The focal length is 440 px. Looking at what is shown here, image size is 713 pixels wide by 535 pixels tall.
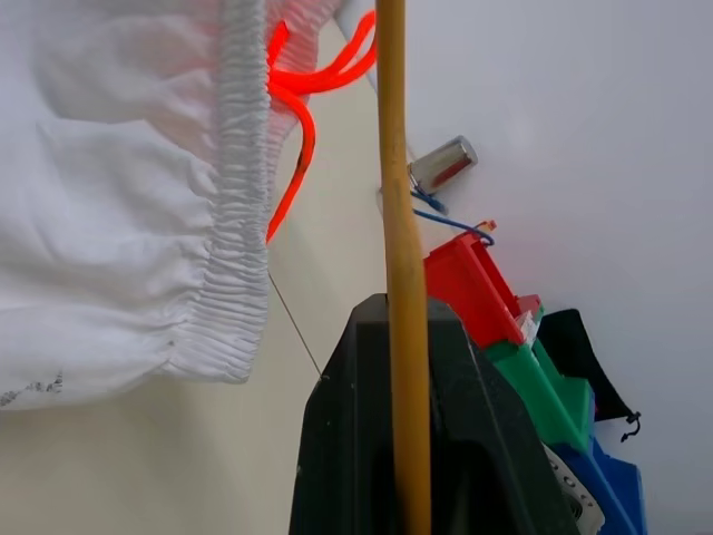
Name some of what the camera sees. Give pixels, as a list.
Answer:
- orange drawstring (300, 85)

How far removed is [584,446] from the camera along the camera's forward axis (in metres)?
0.42

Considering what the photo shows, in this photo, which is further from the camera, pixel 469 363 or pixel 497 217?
pixel 497 217

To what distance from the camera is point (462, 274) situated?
0.43m

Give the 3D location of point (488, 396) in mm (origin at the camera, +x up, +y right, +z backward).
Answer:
(-18, 19, -62)

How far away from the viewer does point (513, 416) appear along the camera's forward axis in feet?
0.20

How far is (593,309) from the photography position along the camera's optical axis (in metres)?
0.56

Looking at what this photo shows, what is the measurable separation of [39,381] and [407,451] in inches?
3.98

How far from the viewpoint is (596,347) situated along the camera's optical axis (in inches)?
22.29

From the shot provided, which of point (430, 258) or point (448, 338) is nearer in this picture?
point (448, 338)

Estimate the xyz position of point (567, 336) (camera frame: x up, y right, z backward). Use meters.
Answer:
(-0.089, 0.280, -0.568)

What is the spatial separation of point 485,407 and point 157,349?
9.2 cm

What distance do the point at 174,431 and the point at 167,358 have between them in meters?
0.10

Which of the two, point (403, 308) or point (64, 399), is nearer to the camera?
point (403, 308)

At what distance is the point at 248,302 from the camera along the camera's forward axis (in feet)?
0.40

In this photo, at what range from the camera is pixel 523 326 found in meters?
0.44

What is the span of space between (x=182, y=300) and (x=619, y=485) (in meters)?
0.56

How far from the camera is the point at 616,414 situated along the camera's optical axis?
553mm
